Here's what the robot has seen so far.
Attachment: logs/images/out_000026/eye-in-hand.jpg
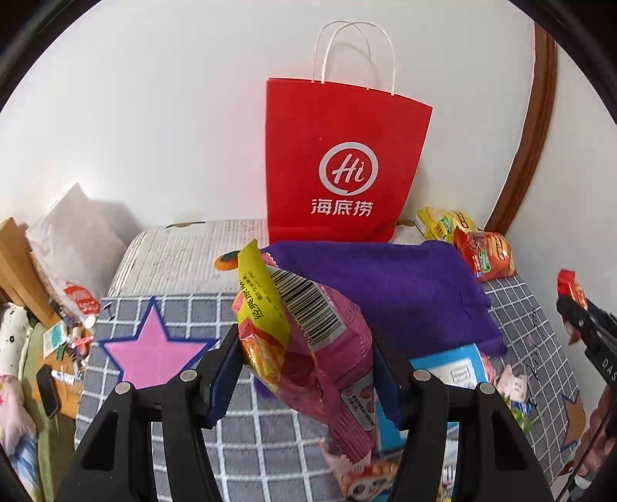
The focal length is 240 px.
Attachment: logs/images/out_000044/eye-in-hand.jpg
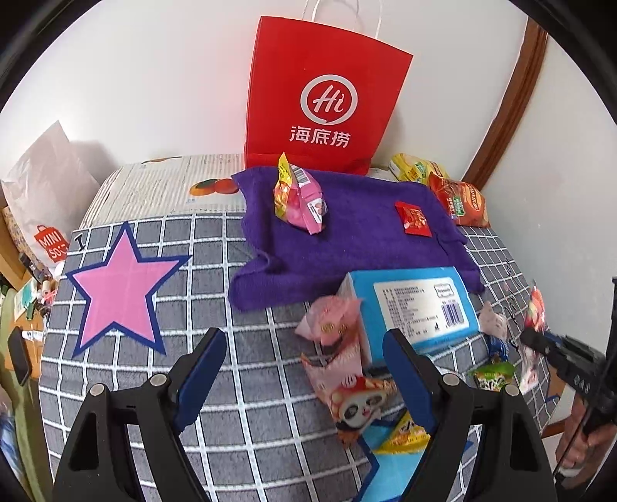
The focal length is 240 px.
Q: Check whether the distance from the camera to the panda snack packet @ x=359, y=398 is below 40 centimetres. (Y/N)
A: Y
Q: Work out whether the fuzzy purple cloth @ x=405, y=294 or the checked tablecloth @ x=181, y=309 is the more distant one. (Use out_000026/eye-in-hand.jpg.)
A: I'd go with the fuzzy purple cloth.
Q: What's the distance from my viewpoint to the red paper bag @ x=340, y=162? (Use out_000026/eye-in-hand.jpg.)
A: Maybe 29.5 centimetres.
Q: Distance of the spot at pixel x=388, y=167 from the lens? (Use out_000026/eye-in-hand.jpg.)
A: It's about 30.5 centimetres away.
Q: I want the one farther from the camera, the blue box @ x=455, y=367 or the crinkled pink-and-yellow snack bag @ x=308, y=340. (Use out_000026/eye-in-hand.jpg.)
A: The blue box, by depth.
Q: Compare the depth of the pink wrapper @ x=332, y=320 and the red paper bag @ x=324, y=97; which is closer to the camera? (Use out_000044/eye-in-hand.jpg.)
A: Looks like the pink wrapper.
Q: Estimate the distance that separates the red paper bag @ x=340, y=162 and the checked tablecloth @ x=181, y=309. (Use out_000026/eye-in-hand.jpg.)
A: roughly 29.8 centimetres
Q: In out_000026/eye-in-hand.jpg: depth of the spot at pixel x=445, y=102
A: I'd say 33.2 centimetres.
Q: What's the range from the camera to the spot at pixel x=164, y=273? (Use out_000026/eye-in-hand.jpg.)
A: 34.6 centimetres.
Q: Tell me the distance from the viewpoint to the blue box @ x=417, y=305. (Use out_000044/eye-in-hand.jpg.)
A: About 21.3 centimetres.
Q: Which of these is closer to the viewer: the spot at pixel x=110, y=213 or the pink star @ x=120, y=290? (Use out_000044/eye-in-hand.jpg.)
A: The pink star @ x=120, y=290 is closer to the camera.
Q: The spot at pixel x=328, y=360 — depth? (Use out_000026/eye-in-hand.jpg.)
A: Maybe 8.5 centimetres.
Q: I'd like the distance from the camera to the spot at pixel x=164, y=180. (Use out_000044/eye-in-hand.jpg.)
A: The spot at pixel x=164, y=180 sits about 34.1 centimetres away.
